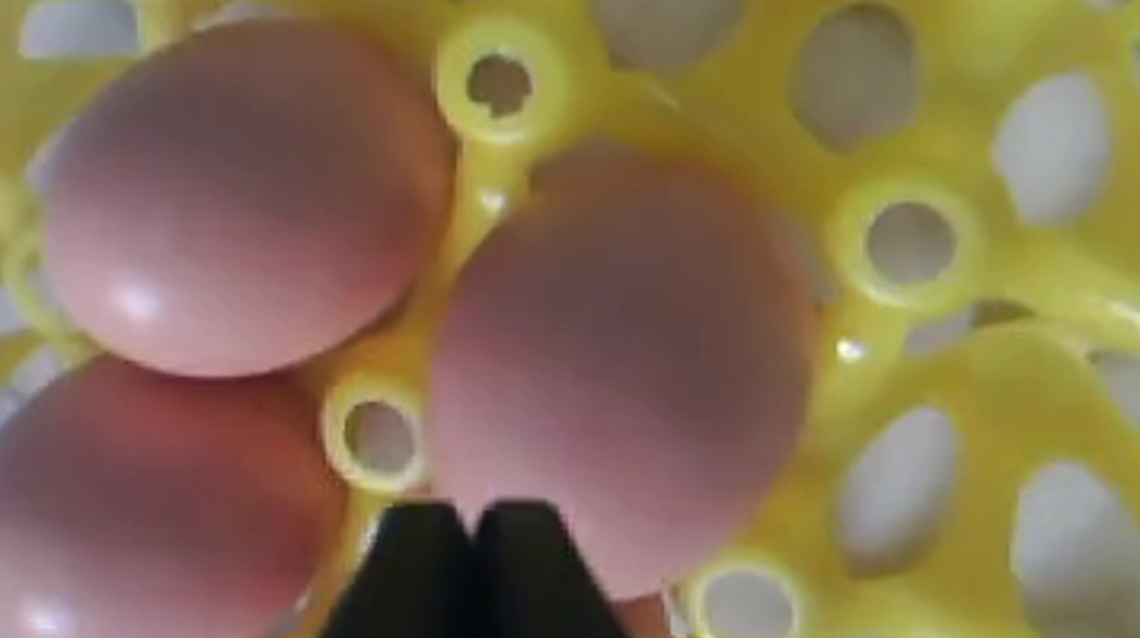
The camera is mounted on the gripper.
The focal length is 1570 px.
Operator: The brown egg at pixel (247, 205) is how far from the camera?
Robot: roughly 17.2 centimetres
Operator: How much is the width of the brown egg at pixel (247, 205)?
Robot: roughly 4.5 centimetres
